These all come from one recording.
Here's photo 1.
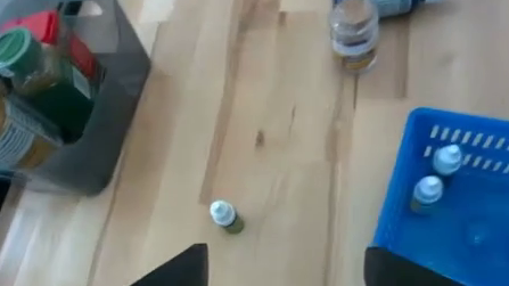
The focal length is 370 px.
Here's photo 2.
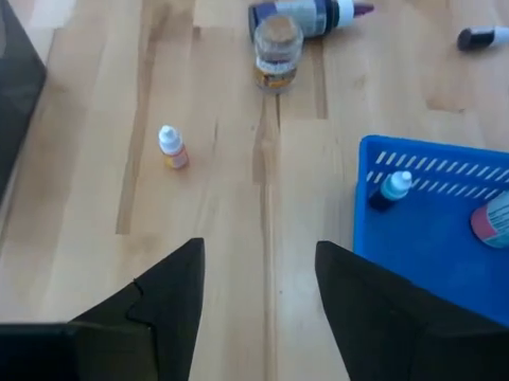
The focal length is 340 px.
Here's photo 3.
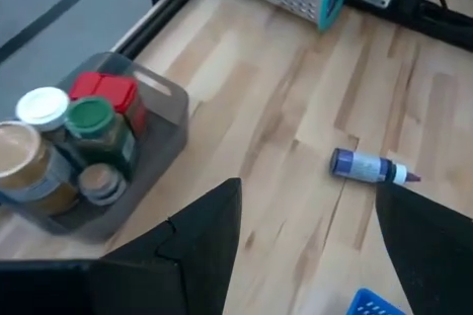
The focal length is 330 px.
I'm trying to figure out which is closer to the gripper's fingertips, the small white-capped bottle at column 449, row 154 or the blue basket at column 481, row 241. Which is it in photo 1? the small white-capped bottle
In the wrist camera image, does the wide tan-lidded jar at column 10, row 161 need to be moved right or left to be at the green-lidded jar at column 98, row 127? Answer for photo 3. right
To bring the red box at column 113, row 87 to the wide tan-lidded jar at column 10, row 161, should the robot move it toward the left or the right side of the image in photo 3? left
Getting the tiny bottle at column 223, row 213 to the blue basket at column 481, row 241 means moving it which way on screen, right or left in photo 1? right
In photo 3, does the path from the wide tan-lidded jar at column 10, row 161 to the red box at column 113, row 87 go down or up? up
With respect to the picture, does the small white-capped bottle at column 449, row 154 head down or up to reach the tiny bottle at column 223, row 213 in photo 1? down
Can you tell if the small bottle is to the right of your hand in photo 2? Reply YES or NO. YES
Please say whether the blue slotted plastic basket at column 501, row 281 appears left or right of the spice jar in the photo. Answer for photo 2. right
